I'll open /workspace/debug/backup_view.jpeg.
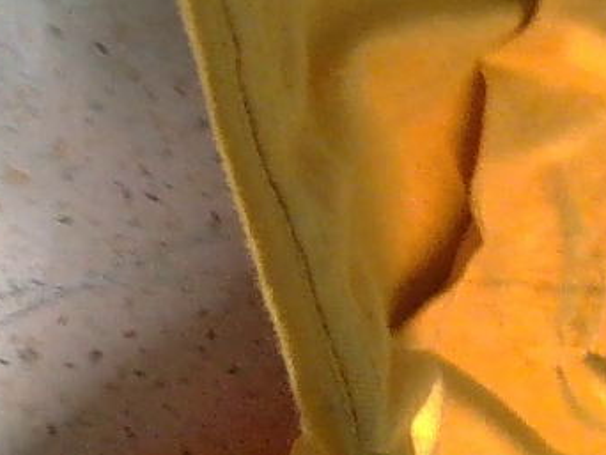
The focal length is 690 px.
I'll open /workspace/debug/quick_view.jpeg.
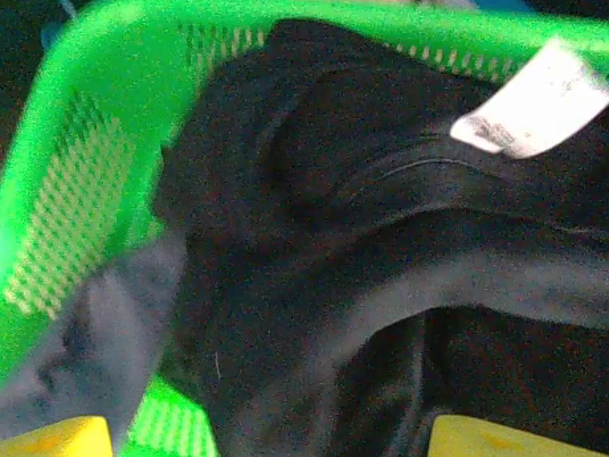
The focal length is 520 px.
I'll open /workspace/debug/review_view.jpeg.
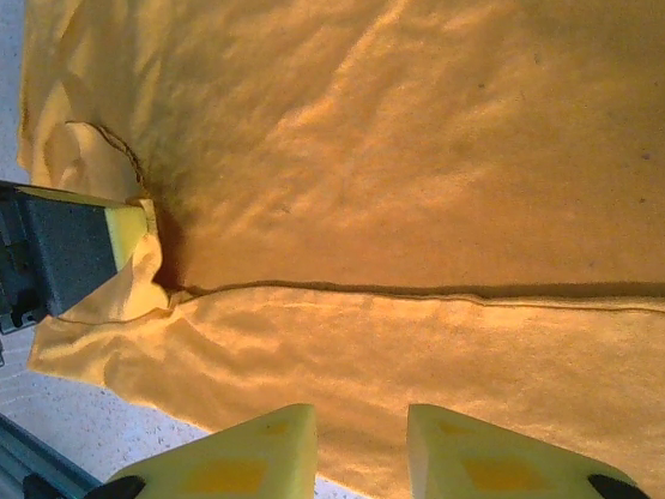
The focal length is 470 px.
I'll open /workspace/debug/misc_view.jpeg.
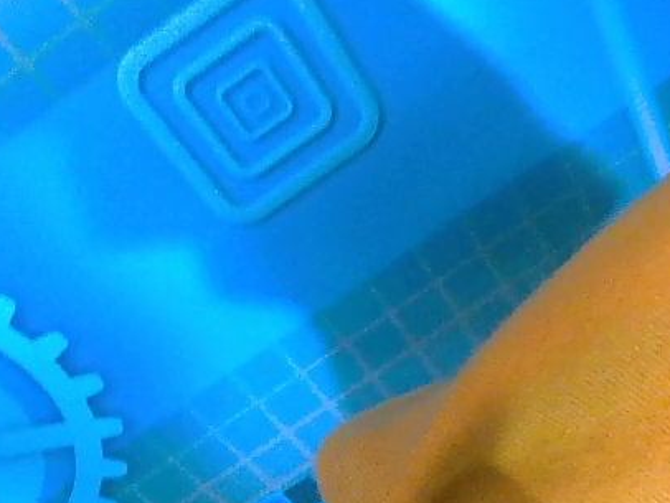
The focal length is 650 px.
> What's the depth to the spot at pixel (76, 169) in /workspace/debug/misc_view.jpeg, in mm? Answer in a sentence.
I'd say 371 mm.
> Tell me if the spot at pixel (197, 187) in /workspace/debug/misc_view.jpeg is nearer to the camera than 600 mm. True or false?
true
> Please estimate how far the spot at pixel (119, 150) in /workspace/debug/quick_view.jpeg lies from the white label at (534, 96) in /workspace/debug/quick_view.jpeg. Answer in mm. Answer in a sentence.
It comes to 249 mm.
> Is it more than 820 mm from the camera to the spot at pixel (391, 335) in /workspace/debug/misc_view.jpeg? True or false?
false
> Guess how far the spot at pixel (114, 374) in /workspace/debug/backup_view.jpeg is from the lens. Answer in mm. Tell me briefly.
Looks like 162 mm.
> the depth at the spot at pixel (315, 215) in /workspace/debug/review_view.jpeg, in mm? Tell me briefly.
Maybe 239 mm.
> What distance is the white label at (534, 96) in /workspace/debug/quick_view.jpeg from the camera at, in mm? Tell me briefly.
About 256 mm from the camera.
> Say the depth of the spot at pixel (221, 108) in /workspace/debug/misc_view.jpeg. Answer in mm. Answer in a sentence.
The depth is 371 mm.
